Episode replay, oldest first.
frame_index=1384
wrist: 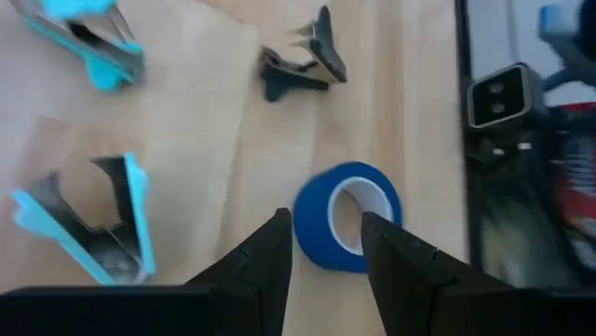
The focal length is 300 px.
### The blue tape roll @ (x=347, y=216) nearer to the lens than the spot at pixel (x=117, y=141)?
no

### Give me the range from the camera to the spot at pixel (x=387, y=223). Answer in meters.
0.093 metres

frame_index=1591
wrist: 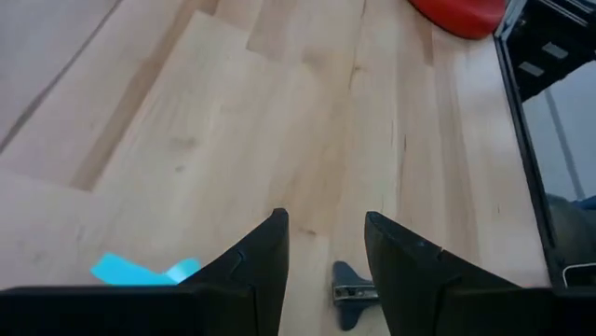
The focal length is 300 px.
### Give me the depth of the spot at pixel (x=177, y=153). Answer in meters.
0.210 metres

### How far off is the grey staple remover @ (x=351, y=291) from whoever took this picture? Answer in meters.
0.195 metres

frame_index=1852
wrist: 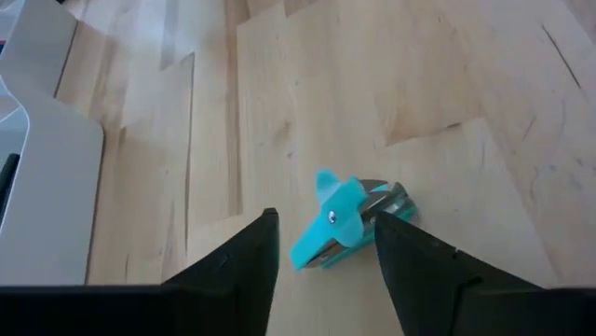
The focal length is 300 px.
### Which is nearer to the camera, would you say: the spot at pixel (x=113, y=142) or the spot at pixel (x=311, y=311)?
the spot at pixel (x=311, y=311)

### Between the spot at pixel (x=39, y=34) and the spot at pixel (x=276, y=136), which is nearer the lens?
the spot at pixel (x=276, y=136)

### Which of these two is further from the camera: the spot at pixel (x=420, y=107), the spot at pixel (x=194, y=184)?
the spot at pixel (x=194, y=184)

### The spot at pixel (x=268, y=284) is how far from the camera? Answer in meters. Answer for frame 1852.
0.088 metres

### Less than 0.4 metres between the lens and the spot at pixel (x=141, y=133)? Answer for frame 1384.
yes

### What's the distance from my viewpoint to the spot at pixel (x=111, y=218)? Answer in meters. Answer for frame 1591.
0.175 metres

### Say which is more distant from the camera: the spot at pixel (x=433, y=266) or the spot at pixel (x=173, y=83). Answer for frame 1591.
the spot at pixel (x=173, y=83)

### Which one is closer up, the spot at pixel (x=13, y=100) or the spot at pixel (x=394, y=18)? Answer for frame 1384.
the spot at pixel (x=13, y=100)

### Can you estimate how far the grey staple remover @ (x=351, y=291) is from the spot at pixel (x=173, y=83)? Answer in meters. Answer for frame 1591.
0.202 metres

